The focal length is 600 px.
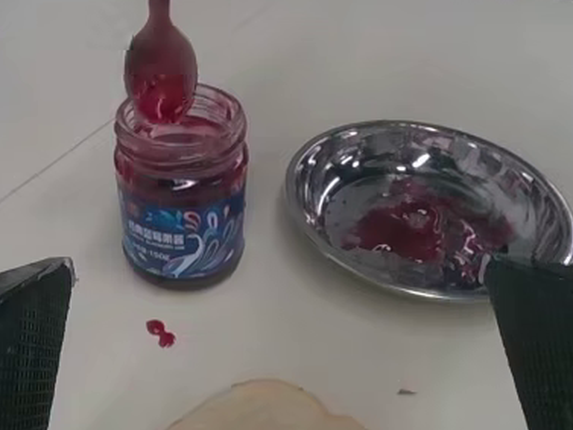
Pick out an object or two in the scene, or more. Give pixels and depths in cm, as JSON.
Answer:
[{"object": "small jam drop", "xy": [158, 335], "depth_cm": 25.2}]

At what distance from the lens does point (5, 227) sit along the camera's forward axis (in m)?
0.293

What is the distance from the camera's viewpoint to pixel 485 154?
0.339 meters

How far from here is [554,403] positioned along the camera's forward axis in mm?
84

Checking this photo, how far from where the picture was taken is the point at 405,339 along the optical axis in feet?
0.864

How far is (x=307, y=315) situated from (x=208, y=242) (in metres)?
0.056

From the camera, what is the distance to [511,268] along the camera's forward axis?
9.8 cm

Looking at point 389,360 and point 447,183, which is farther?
point 447,183

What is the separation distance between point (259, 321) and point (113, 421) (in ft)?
0.246

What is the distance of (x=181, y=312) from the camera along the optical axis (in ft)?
0.862

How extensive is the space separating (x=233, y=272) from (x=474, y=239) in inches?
4.98

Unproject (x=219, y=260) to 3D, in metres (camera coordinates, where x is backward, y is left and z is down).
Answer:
(-0.263, 0.030, 0.020)

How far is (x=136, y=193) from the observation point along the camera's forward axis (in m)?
0.236

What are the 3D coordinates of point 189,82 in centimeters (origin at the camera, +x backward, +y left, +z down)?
(-23.7, 3.9, -5.2)

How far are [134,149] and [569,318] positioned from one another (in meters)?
0.178

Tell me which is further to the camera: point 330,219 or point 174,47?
point 330,219

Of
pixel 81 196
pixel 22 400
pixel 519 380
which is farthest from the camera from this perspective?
pixel 81 196

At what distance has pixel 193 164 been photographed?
228 millimetres
